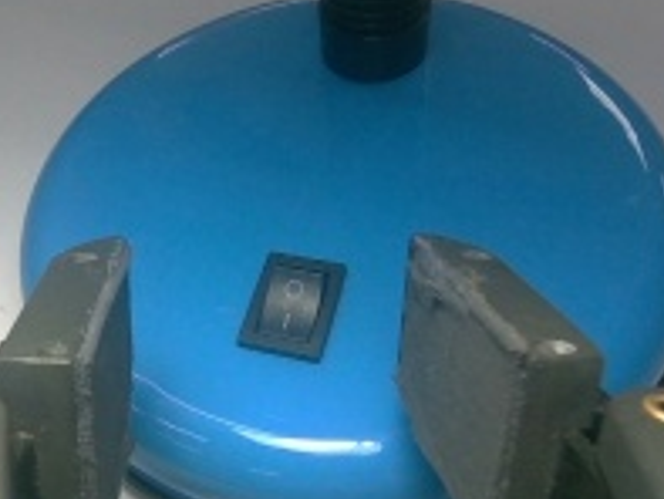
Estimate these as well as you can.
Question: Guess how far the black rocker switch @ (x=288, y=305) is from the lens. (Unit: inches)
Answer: 5.2 in.

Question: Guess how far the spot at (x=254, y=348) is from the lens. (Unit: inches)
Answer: 5.1 in.

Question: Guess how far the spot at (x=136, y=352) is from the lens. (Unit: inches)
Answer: 5.1 in.

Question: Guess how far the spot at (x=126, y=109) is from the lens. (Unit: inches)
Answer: 6.6 in.

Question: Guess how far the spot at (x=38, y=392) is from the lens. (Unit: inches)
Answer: 2.7 in.

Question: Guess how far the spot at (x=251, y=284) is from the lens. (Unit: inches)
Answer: 5.4 in.

